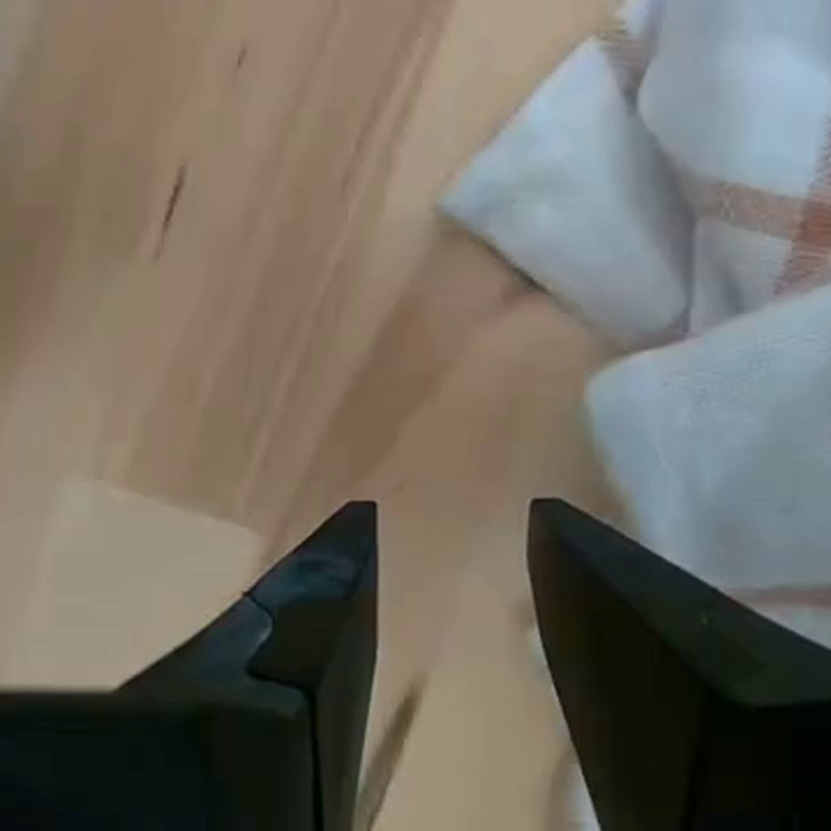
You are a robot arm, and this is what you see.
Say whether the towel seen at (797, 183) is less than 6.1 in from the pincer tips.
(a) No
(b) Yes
(b)

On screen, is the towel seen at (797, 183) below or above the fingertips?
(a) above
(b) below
(a)

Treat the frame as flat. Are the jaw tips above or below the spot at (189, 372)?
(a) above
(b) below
(b)

